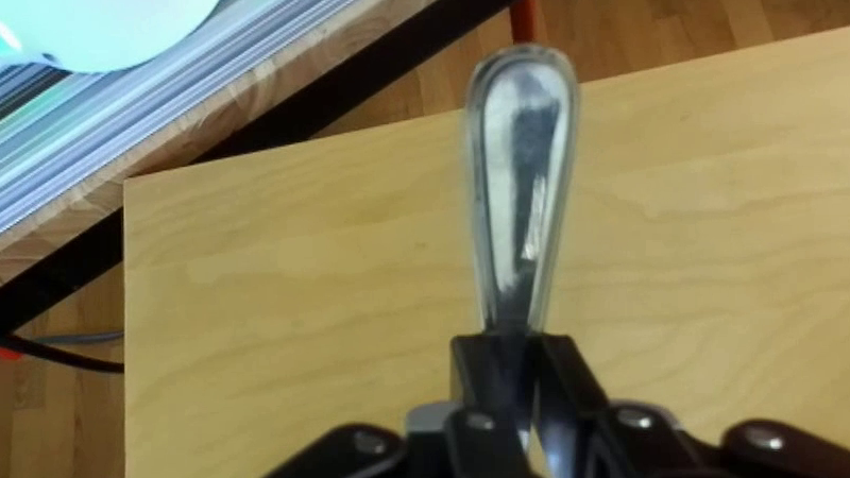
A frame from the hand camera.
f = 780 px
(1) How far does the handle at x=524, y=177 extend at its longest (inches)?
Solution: 2.3 inches.
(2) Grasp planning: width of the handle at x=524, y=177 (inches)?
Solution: 0.8 inches.
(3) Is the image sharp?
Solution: No, it is somewhat blurry, especially around the gripper and the metal object it holds.
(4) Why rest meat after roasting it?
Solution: Resting helps the meat keep more of its juices when it is cut.
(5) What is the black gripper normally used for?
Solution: Grasping and holding objects
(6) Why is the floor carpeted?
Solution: It isn't; the floor is wood.
